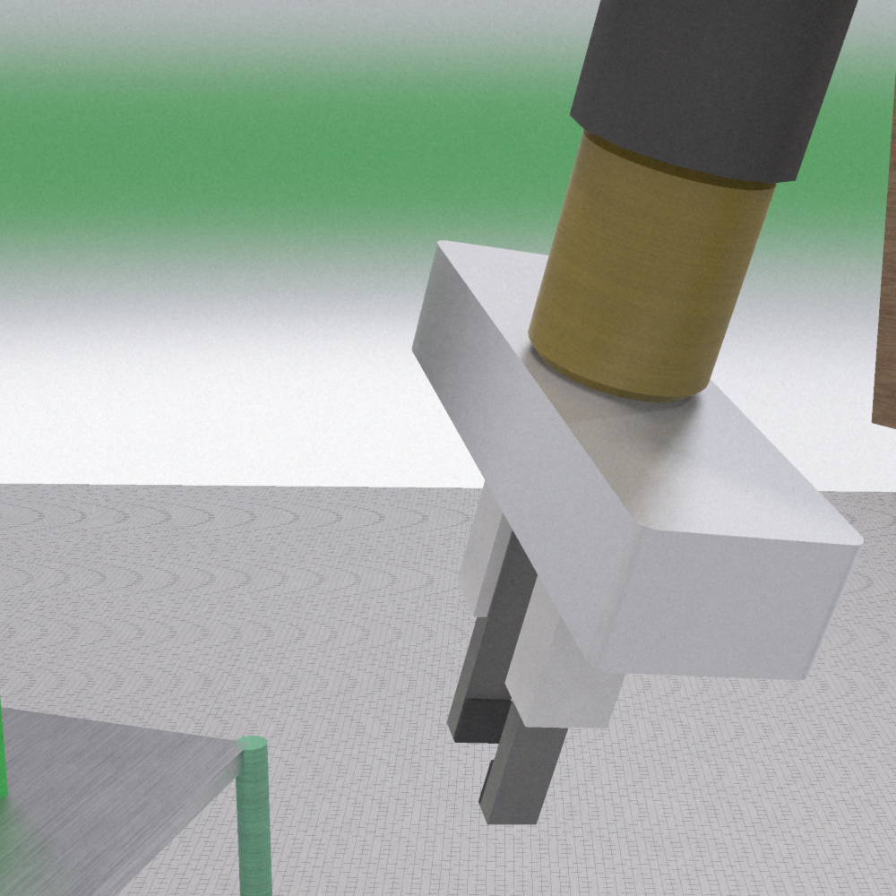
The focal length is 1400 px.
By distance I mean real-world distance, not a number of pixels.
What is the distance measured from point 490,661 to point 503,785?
1.50 inches

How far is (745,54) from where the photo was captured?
11.10 inches

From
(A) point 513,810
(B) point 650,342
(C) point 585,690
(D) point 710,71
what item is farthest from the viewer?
(A) point 513,810

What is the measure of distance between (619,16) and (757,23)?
2.9cm

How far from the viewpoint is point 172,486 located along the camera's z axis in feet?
15.838

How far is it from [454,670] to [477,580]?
2.870 m

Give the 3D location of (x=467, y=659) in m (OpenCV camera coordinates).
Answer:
(0.005, 0.059, 0.396)

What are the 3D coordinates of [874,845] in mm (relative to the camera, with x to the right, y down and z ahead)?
(741, 690, 2440)

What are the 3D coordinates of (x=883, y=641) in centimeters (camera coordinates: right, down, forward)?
(105.1, 46.8, 338.5)

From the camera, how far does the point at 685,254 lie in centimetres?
30.4

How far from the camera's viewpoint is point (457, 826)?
8.222ft

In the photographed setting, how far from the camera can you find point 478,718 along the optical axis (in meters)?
0.397

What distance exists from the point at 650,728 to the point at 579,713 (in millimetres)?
2640

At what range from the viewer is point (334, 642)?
133.21 inches

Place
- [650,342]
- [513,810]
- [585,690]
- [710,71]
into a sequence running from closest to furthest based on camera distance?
[710,71], [650,342], [585,690], [513,810]

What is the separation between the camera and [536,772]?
0.366 m

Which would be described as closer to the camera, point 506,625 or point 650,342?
point 650,342

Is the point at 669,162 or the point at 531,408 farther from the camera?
the point at 531,408

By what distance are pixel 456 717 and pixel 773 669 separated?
13.2 cm

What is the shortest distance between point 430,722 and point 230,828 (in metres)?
0.569

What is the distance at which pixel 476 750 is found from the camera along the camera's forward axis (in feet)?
9.211

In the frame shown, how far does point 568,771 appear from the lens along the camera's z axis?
2.715 metres
